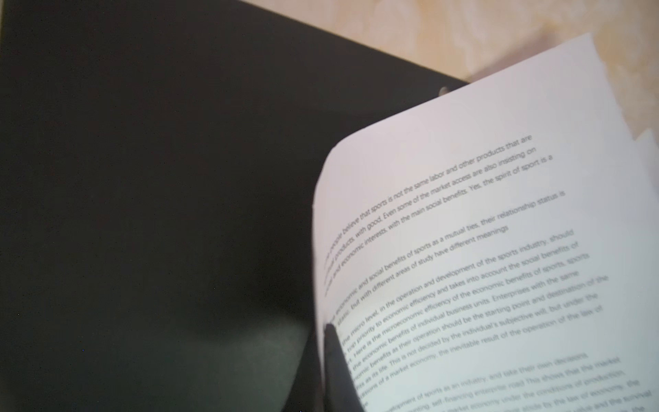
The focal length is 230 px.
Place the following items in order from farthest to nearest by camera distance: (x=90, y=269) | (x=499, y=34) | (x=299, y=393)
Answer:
(x=499, y=34), (x=90, y=269), (x=299, y=393)

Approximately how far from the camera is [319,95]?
10.9cm

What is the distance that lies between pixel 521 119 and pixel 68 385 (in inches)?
9.85

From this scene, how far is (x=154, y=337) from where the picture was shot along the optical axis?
0.346 feet

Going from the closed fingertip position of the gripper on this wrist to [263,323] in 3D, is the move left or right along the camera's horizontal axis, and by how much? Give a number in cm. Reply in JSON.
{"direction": "left", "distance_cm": 2.8}

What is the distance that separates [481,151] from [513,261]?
0.06 metres

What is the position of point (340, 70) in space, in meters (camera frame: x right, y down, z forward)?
(0.009, -0.060, 0.109)

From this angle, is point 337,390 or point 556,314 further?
point 556,314

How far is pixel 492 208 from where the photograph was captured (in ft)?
0.41

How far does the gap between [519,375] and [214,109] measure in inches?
7.99

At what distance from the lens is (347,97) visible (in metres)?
0.11

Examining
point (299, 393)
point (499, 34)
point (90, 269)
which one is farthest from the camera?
point (499, 34)

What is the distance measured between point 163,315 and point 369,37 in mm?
156

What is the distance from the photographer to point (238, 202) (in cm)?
10.6

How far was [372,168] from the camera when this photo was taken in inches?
4.91

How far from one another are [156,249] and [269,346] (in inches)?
2.71

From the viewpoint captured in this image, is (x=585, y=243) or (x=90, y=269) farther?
(x=585, y=243)

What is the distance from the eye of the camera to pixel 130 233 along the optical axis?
100mm

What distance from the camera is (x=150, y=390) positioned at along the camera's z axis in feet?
0.35

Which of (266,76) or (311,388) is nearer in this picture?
(311,388)

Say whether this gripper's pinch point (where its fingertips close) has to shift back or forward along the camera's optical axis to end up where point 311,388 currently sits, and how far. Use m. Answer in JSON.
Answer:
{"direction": "back", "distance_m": 0.031}

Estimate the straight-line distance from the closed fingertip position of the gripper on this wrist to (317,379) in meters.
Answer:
0.03

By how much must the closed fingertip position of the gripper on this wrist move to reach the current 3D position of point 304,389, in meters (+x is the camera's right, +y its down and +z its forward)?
(-0.004, -0.005, -0.032)

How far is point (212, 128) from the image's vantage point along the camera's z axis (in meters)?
0.10

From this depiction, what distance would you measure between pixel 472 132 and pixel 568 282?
9.3 centimetres

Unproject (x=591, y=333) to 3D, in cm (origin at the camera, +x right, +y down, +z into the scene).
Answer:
(14.9, 6.6, 12.7)

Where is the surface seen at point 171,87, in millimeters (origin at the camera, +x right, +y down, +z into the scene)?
(-63, -47, 98)
